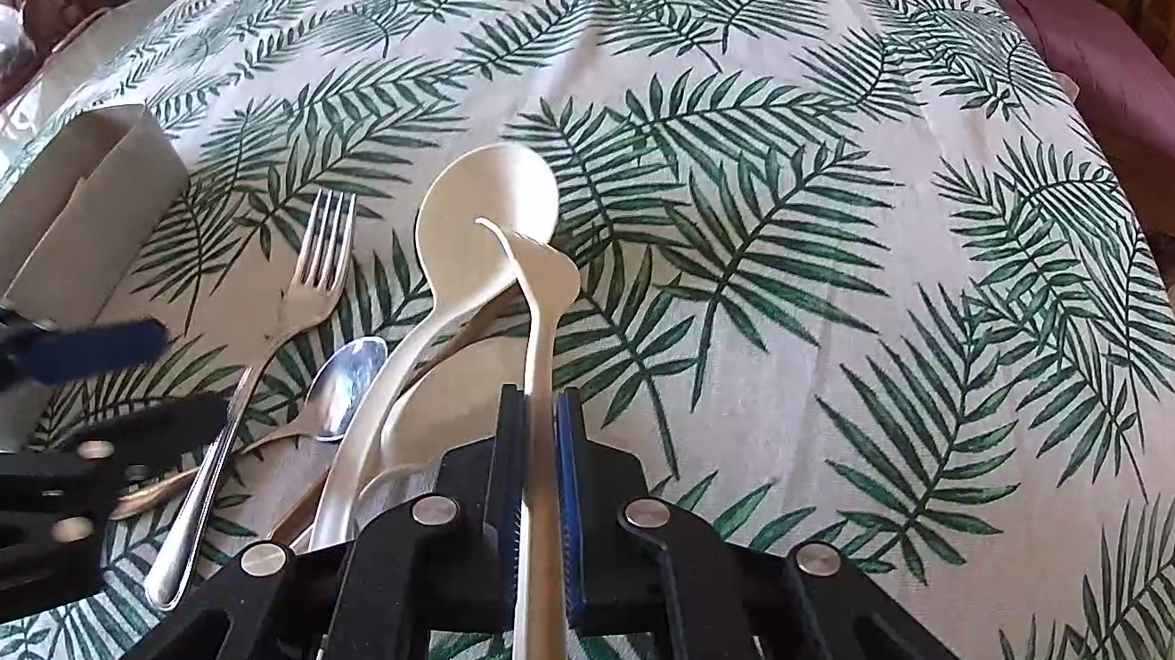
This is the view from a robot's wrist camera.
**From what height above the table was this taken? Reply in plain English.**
The camera is 6.2 inches above the table.

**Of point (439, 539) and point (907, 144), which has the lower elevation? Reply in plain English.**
The one that's lower is point (907, 144).

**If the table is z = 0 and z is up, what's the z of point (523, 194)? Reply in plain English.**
Measured up from the table, point (523, 194) is at 0.8 inches.

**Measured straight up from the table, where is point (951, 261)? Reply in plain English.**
Measured up from the table, point (951, 261) is at 0.0 inches.

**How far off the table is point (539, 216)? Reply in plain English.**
Point (539, 216) is 0.8 inches above the table.

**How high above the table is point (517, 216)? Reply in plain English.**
Relative to the table, the height of point (517, 216) is 0.8 inches.

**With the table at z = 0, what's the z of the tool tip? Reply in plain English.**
The tool tip's height over the table is 1.3 inches.

